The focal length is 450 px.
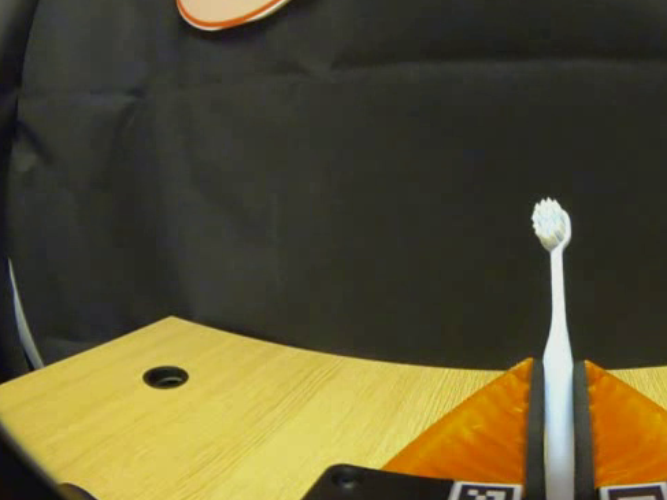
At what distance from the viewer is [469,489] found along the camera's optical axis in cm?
7.4

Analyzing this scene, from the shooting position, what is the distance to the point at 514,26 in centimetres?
27.9

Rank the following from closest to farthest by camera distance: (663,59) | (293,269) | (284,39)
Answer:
(663,59)
(284,39)
(293,269)

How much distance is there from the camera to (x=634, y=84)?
0.250 metres

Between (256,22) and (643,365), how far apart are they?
549 millimetres

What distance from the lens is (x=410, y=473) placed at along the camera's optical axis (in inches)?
3.55

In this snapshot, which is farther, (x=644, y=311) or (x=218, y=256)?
(x=218, y=256)

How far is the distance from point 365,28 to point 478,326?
32.6cm

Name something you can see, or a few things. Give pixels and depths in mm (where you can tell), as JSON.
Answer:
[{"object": "toothbrush", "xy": [558, 310]}, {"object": "desk", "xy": [263, 436], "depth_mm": 372}]

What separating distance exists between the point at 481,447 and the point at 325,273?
365mm

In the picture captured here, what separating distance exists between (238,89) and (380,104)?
16.8 cm

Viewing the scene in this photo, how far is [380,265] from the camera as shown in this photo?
1.374 feet

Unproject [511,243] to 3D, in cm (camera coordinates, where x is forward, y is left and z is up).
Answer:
(34.9, -15.0, 0.5)

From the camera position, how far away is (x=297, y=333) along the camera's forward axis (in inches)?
20.28

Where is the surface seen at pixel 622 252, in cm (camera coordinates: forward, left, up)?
(30.6, -23.5, -1.0)

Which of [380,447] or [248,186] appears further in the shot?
[248,186]

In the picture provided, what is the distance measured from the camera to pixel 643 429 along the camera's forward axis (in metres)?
0.082

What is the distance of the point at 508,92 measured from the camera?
302 millimetres
